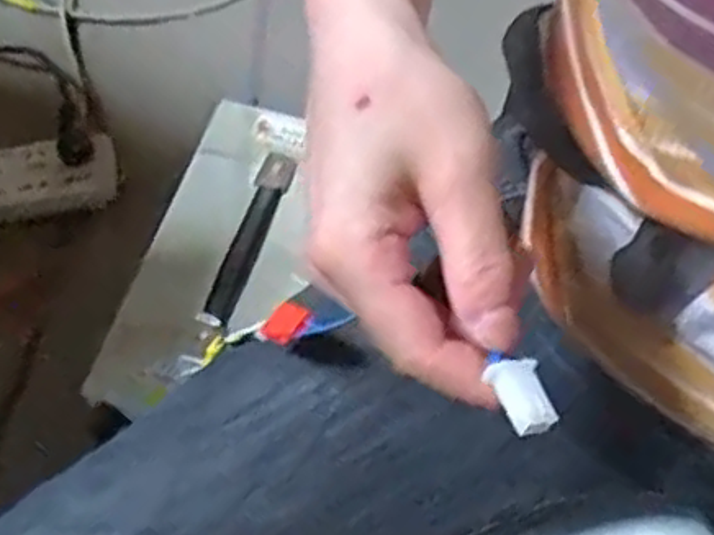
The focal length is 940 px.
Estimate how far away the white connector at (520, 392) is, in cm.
24.5
